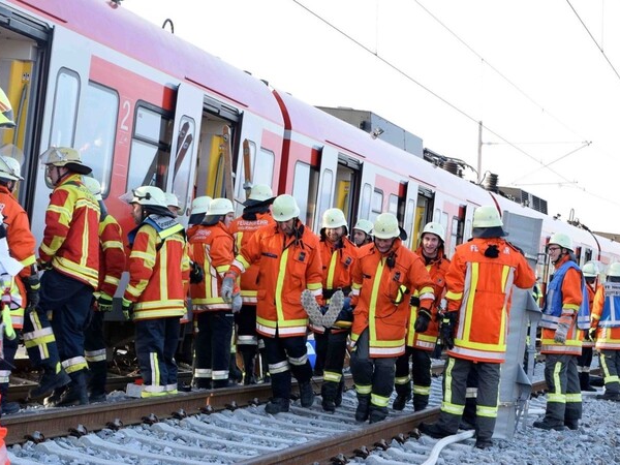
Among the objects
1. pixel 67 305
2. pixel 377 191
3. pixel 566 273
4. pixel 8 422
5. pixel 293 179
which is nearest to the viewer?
pixel 8 422

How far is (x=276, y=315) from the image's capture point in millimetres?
8760

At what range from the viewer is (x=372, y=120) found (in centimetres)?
1642

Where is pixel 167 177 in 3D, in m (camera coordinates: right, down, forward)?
(-1.41, -0.55, 9.57)

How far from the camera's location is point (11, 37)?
24.9 ft

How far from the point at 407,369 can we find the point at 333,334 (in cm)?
94

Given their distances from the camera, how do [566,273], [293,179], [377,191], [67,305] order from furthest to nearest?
[377,191], [293,179], [566,273], [67,305]

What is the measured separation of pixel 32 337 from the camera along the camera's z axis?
23.8ft

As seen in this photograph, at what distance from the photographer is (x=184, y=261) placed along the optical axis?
8.63 metres

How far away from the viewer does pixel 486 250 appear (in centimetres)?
834

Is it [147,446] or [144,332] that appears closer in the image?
[147,446]

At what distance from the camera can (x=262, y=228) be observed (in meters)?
8.97

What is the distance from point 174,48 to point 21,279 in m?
4.09

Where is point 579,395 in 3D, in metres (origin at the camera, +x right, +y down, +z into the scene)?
(2.78, 1.68, 10.10)

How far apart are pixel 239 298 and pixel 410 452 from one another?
2.23 metres

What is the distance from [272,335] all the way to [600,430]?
154 inches

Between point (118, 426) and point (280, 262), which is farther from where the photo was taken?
point (280, 262)

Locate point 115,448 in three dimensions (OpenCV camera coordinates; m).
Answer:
(-1.26, 1.40, 6.21)

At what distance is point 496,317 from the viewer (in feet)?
27.3

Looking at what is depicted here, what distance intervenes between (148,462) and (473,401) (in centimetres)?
416

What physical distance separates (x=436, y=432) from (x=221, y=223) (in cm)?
288

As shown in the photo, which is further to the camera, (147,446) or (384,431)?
(384,431)

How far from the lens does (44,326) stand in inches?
289
